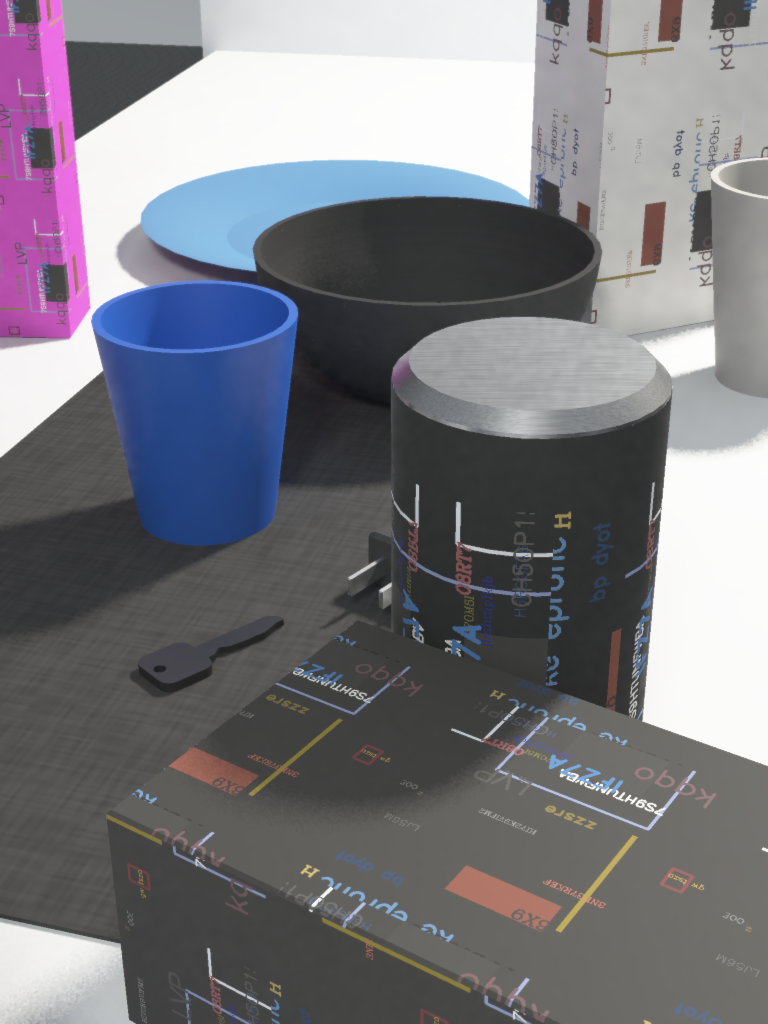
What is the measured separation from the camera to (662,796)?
0.318 metres

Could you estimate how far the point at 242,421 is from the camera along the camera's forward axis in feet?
1.679

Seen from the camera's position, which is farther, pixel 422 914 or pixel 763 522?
pixel 763 522

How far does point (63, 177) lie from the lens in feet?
2.274

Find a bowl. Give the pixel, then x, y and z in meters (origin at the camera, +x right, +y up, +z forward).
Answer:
(418, 270), at (0.016, 0.111, 0.706)

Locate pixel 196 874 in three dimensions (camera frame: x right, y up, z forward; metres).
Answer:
(-0.037, -0.072, 0.305)

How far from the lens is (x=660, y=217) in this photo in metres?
0.692

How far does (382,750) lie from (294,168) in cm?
64.1

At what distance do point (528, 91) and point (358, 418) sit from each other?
61.6 cm

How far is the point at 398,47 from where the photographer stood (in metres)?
1.273

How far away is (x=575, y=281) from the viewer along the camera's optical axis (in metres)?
0.600

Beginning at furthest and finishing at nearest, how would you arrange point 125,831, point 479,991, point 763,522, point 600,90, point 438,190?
point 438,190 > point 600,90 > point 763,522 > point 125,831 > point 479,991

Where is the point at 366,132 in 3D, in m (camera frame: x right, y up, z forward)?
(-0.012, 0.260, 1.056)

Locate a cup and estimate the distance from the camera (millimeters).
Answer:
[200,403], 502 millimeters

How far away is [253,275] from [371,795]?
0.511 m

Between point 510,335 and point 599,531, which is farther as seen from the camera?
point 510,335

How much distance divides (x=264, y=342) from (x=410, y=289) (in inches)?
8.49

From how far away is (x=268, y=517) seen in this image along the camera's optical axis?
54.7 centimetres

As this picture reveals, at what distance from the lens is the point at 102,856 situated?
0.391 meters
